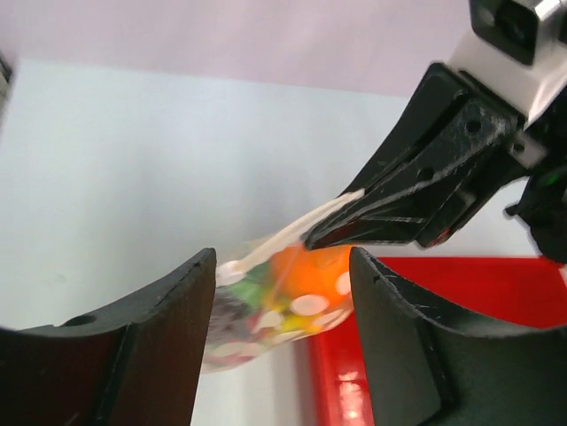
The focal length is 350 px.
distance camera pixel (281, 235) approx. 21.0 cm
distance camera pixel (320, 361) approx. 41.0 cm
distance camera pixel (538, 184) approx. 25.8 cm
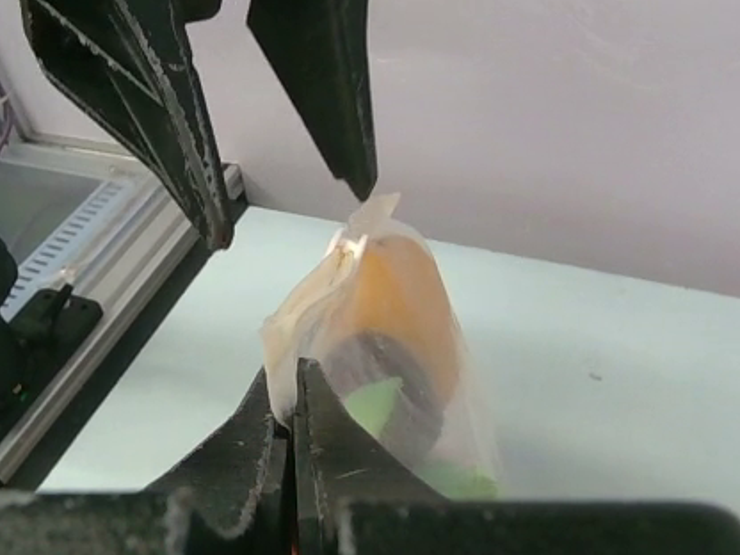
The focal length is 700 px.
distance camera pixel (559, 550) approx. 3.4 cm
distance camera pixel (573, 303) approx. 54.1 cm
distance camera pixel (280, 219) approx. 63.6 cm
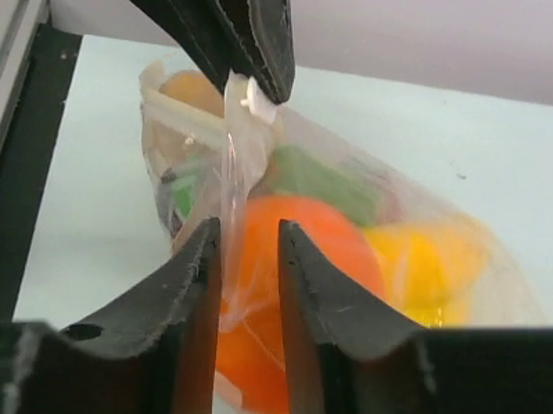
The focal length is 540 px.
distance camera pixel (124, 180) approx. 37.9 cm
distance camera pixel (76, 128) approx. 39.1 cm
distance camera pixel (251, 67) approx. 14.2 cm
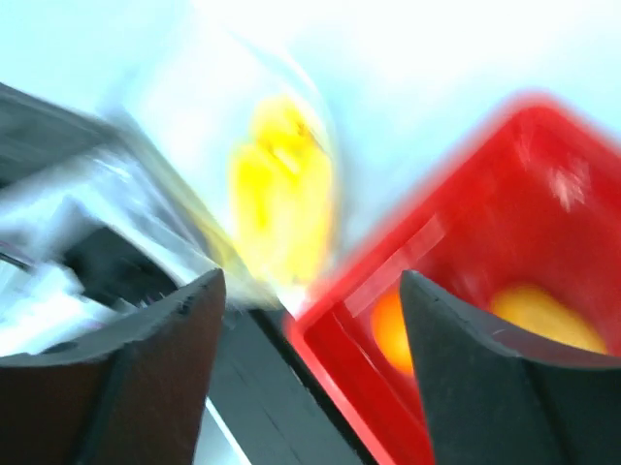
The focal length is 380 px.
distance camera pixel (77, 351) approx. 7.5 cm
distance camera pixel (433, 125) approx. 41.7 cm
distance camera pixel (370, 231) approx. 42.5 cm
